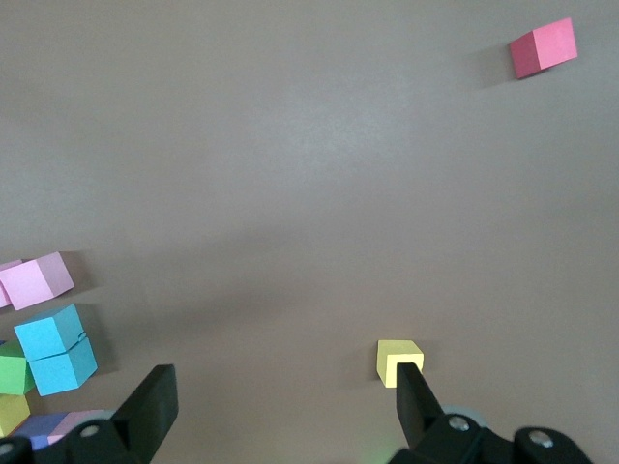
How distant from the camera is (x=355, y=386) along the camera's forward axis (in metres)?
0.680

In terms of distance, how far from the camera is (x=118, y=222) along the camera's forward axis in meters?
0.603

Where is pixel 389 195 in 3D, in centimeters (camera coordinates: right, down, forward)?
(13.0, -6.4, 63.1)

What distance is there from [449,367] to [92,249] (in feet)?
2.155

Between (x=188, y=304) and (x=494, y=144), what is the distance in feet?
1.925

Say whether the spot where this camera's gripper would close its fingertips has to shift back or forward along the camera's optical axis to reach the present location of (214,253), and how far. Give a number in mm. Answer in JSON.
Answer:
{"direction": "forward", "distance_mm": 459}

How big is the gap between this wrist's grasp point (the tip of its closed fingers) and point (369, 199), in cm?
49.2

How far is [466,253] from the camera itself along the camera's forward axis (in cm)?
65.7

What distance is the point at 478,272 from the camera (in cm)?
66.4

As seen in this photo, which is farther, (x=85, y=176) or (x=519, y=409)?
(x=519, y=409)

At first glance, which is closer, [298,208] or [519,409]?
[298,208]

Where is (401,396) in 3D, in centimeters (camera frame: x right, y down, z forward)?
(3.4, 6.2, 14.2)

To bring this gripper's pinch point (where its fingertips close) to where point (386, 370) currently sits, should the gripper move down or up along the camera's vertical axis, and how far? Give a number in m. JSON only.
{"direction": "down", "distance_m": 0.168}

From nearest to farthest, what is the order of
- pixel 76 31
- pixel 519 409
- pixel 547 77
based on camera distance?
1. pixel 76 31
2. pixel 547 77
3. pixel 519 409

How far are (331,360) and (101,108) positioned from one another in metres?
0.562

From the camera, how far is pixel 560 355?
2.307 feet

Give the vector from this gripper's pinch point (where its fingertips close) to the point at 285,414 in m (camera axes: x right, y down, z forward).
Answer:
(-0.037, 0.269, 0.514)

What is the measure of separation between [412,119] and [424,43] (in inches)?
4.71

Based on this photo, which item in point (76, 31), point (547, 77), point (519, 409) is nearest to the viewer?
point (76, 31)

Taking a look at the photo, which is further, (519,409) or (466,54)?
(519,409)

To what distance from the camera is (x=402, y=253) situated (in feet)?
2.125

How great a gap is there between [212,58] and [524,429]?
2.020 ft

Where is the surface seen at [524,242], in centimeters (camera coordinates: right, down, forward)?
(37.9, 1.5, 66.2)

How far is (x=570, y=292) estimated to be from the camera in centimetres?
68.5

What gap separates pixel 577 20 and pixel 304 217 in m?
0.555

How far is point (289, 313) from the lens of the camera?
64.9cm

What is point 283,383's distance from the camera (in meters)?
0.668
